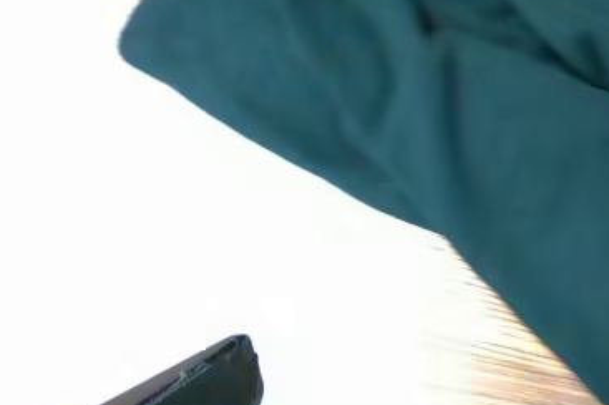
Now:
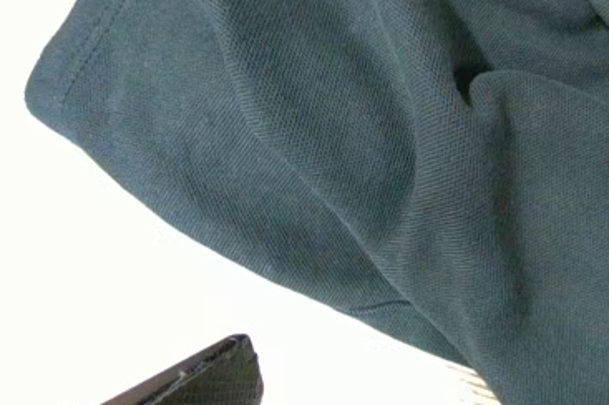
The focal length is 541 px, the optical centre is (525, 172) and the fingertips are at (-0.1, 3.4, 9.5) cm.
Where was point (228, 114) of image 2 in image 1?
[270, 51]
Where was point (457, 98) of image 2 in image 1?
[423, 46]
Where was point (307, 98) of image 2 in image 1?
[327, 42]
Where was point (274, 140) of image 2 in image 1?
[306, 65]
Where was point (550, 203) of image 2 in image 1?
[485, 114]
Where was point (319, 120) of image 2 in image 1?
[335, 55]
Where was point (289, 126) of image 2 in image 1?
[316, 57]
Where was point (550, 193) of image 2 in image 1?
[485, 108]
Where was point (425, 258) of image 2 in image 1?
[403, 146]
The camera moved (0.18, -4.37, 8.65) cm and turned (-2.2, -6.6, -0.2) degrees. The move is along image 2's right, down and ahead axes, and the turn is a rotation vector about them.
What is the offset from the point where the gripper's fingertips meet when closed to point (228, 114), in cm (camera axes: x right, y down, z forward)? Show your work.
Match in image 1: (270, 51)
Lens distortion: small
With the camera's turn undone = (270, 51) rotated by (2.2, 6.6, 0.2) degrees = (341, 34)
Shift in x = 341 - 228 = 113 px
Pixels from centre = 341 - 525 = -184 px
Depth = (focal length * move right - pixels from centre * move ahead) / shift = (541 * 0.18 - (-184) * 8.65) / 113 = (97.38 - (-1591.6)) / 113 = 1688.98 / 113 = 14.9 cm
Right of the camera = (x - centre x) * depth / focal length = (228 - 525) * 14.9 / 541 = -8.2 cm
Down from the camera = (y - centre y) * depth / focal length = (114 - 172) * 14.9 / 541 = -1.6 cm
Offset = (right, down, depth) - fingertips = (-8.2, -1.6, 14.9) - (-0.1, 3.4, 9.5) = (-8.1, -5.0, 5.4) cm
Is that point where the fingertips would close? no
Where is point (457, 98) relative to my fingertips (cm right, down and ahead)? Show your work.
Match in image 1: (423, 46)
Lens distortion: small
With the camera's turn undone = (423, 46) rotated by (2.2, 6.6, 0.2) degrees = (486, 26)
Shift in y = 26 - 98 = -72 px
Pixels from centre = 26 - 172 = -146 px
Depth = (focal length * move down - pixels from centre * move ahead) / shift = (541 * (-4.37) - (-146) * 8.65) / (-72) = (-2364.17 - (-1262.9)) / (-72) = -1101.27 / (-72) = 15.3 cm
Right of the camera = (x - centre x) * depth / focal length = (457 - 525) * 15.3 / 541 = -1.9 cm
Down from the camera = (y - centre y) * depth / focal length = (98 - 172) * 15.3 / 541 = -2.1 cm
Offset = (right, down, depth) - fingertips = (-1.9, -2.1, 15.3) - (-0.1, 3.4, 9.5) = (-1.8, -5.5, 5.8) cm
Is that point where the fingertips would close? no
